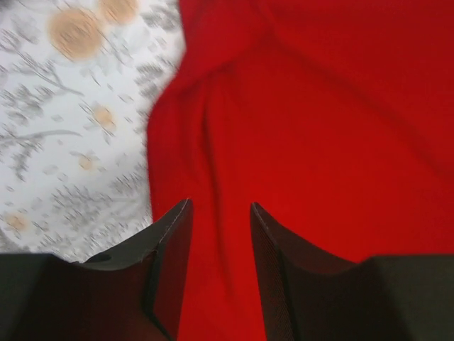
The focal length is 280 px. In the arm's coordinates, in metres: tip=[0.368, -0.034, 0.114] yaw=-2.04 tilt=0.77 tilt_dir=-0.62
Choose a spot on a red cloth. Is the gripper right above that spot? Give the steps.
Red cloth: pixel (308, 109)
Going straight down, the gripper lands at: (203, 179)
Gap right in the image ≈ 0.094 m
Gap up in the image ≈ 0.063 m
Image right, in the arm's axes = (cos(yaw), sin(yaw)) = (cos(-2.04), sin(-2.04)) = (-0.452, -0.892)
Image up, in the arm's axes = (-sin(yaw), cos(yaw)) = (0.892, -0.452)
Move = gap right × image right + gap up × image up = 0.094 × (-0.452, -0.892) + 0.063 × (0.892, -0.452) = (0.014, -0.112) m
Target = tip + move = (0.368, -0.034) + (0.014, -0.112) = (0.382, -0.146) m
Length of the move = √(0.014² + (-0.112)²) = 0.113 m
Lined up (within 0.02 m)? 0.113 ≥ 0.02, so no
